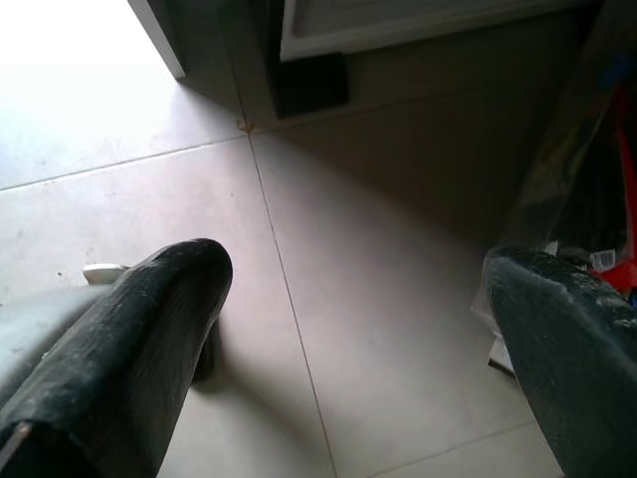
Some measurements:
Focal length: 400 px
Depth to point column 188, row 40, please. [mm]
614 millimetres
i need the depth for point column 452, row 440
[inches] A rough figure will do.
27 inches
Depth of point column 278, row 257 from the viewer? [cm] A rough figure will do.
65 centimetres
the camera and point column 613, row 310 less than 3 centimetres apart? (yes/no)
no
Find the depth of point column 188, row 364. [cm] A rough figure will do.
8 centimetres
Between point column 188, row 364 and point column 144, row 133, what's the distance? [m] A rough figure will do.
0.61 metres
